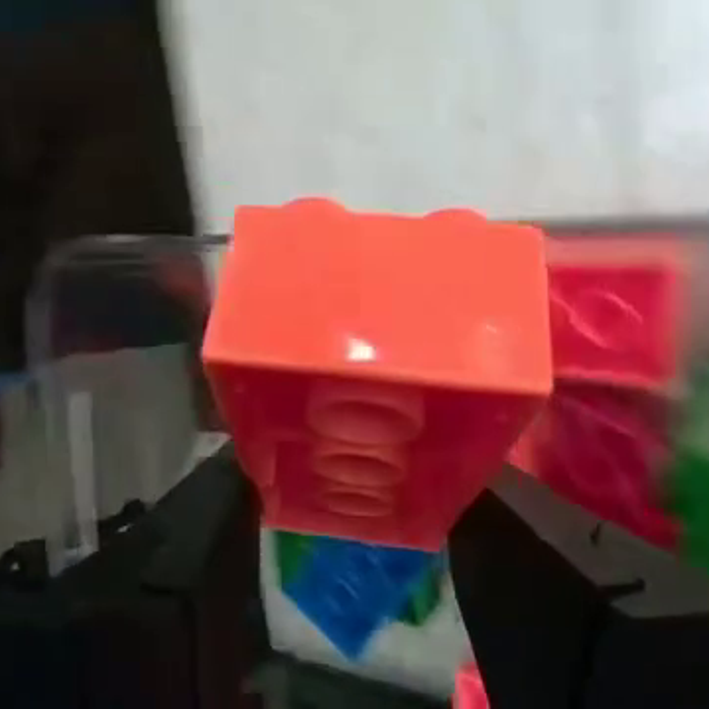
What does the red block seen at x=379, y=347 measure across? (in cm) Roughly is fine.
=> Probably around 3 centimetres.
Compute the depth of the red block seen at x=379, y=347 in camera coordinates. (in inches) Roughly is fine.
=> Depth: 2 inches.
